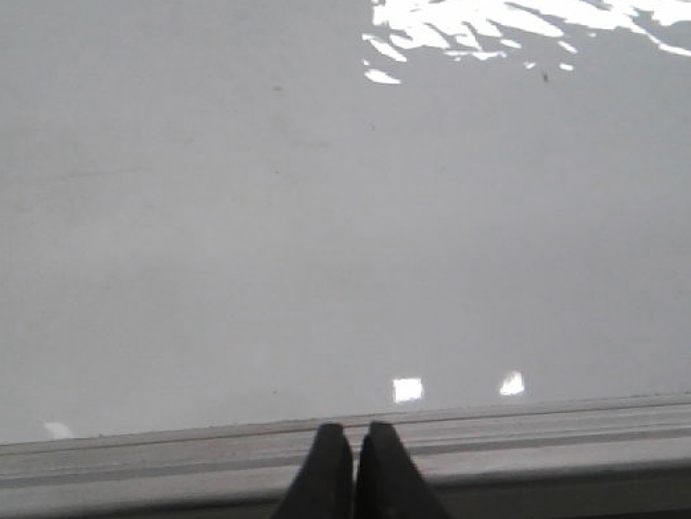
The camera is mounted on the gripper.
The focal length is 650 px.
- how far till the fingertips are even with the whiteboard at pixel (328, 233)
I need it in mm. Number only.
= 120
